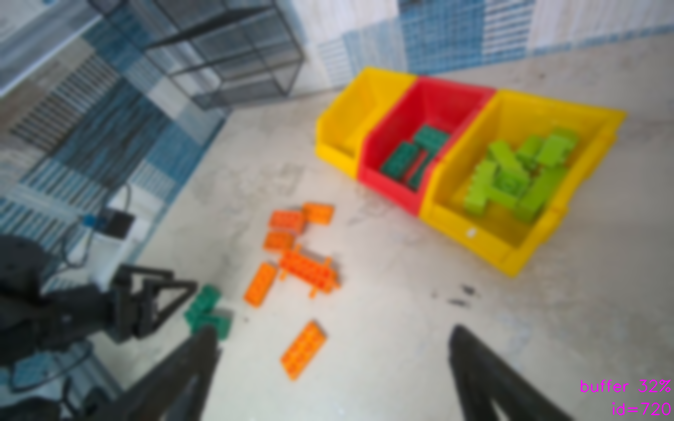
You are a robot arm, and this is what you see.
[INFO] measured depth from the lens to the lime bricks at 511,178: 282 millimeters
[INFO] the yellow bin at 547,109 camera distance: 272 millimeters
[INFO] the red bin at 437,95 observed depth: 370 millimeters
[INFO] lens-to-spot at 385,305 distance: 313 millimeters
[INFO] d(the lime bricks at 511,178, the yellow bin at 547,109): 81 millimeters
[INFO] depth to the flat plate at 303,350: 319 millimeters
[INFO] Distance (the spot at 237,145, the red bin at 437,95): 540 millimeters
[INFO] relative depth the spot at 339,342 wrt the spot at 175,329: -131 millimeters
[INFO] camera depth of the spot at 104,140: 597 millimeters
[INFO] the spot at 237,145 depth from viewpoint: 684 millimeters
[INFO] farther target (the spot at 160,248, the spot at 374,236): the spot at 160,248
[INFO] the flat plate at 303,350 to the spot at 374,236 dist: 180 millimeters
